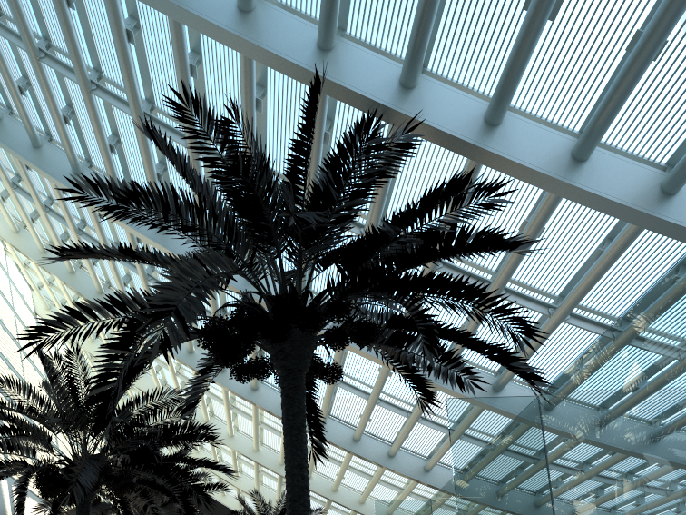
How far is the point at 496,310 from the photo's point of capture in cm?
794

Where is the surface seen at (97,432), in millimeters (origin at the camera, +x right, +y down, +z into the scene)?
(-2674, 1865, 8322)

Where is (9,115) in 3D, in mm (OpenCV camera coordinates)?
(-6290, -2618, 15541)

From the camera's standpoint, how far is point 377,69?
891 centimetres

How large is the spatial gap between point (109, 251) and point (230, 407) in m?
15.4

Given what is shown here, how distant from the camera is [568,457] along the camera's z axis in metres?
3.85

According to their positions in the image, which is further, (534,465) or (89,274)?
(89,274)

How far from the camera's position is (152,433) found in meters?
13.4

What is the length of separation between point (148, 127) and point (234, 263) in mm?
1613

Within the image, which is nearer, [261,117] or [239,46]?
[239,46]

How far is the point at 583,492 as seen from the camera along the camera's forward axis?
3.65 m

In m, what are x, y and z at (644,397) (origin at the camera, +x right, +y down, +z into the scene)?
(1.19, 0.55, 3.15)

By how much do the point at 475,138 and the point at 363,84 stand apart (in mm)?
1289

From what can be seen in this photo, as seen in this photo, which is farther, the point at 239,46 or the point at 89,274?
the point at 89,274

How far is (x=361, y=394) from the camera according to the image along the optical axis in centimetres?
1687

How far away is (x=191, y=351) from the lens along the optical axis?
19982 millimetres

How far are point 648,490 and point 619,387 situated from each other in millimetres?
476

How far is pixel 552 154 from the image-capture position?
8617mm

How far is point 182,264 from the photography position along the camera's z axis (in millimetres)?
6500

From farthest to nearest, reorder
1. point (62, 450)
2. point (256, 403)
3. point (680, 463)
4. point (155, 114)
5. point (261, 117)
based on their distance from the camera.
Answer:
point (62, 450) > point (256, 403) > point (155, 114) > point (261, 117) > point (680, 463)

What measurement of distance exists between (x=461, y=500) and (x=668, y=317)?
1507mm

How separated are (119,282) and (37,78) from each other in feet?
22.4

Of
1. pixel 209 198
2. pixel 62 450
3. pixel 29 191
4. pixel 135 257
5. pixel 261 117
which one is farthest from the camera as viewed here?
pixel 62 450
